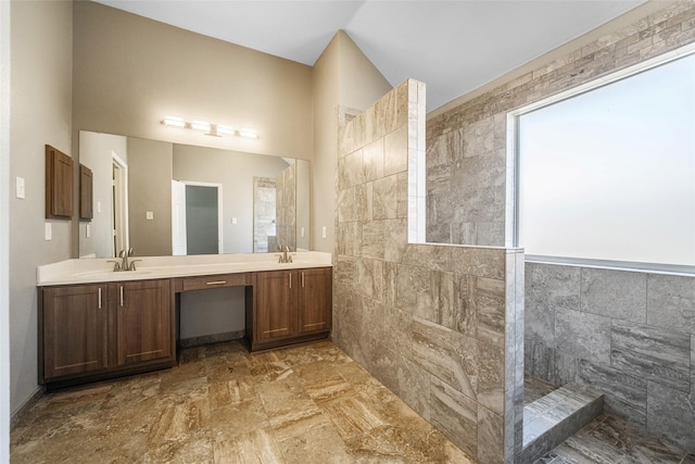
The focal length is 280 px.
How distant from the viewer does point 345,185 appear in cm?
286

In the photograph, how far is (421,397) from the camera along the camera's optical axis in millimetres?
1887

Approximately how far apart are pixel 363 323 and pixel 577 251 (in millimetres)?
2007

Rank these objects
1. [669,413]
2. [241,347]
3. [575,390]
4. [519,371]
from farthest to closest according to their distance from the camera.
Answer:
[241,347]
[575,390]
[669,413]
[519,371]

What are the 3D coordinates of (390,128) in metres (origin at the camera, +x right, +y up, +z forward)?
(0.34, 0.82, 2.21)

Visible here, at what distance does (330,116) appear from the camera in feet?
10.2

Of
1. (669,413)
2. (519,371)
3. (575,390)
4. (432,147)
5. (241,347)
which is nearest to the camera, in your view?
(519,371)

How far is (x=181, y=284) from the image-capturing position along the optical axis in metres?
2.49

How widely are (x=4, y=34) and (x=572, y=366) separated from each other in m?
3.51

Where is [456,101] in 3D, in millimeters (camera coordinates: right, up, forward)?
(1296, 1548, 3312)

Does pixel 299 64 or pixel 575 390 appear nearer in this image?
pixel 575 390

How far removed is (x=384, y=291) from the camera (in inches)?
90.1

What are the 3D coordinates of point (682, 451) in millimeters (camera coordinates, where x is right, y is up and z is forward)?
(2069, -1355, 1723)

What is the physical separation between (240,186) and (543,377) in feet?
11.8

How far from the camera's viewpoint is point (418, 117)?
2043 millimetres

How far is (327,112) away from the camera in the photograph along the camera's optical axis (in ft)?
10.5

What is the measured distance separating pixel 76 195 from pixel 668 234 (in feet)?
15.4

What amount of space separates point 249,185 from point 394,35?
2208 mm

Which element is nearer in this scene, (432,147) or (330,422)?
(330,422)

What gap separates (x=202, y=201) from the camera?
3029 millimetres

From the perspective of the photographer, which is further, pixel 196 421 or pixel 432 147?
pixel 432 147

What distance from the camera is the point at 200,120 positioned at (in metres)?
3.03

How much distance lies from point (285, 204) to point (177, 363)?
1944 millimetres
